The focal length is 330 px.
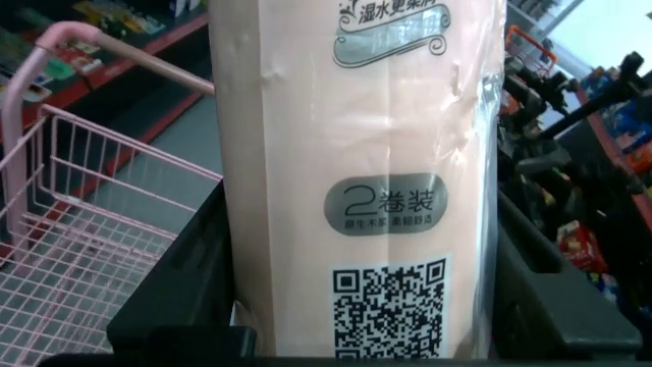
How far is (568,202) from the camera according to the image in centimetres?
93.8

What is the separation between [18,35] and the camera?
998 millimetres

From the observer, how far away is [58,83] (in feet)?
3.14

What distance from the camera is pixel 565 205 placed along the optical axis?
94.2 cm

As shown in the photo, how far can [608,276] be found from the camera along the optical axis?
113.4 cm

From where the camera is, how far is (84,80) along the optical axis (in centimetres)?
100.2

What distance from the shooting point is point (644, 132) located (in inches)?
47.49
